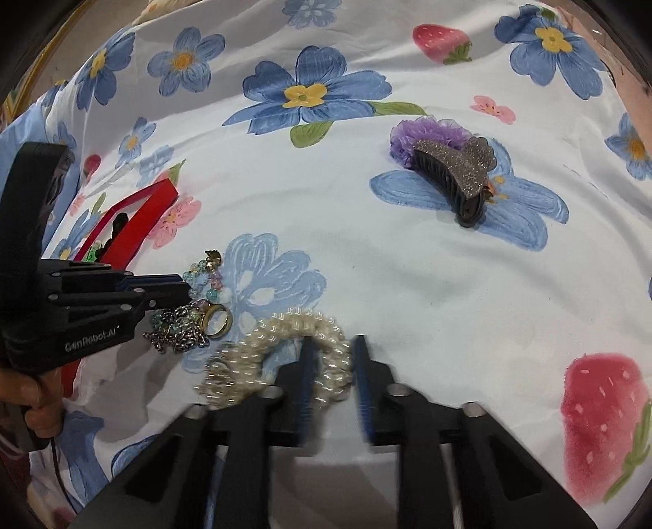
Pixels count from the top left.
the point at (256, 312) vs the purple ruffled scrunchie at pixel (424, 134), which is further away
Answer in a sentence.
The purple ruffled scrunchie at pixel (424, 134) is deeper.
What distance is there between the point at (246, 114) and the purple ruffled scrunchie at pixel (424, 134)? Answer in a sentence.
My estimate is 31.7cm.
Is the camera more than 30cm away from the point at (219, 287)?
No
Let me know the depth of the point at (346, 375). Tell me briefly.
10.7cm from the camera.
How far from the camera would you say the point at (344, 243) is? Answer in a sentence.
It's roughly 15.8cm from the lens.
Can you tell me which is farther away, the point at (225, 102) or the point at (214, 239)? Answer in a sentence.
The point at (225, 102), it's more distant.
Distance, the point at (256, 312) to the point at (214, 239)? Tell me briefly.
Estimated: 8.8cm.
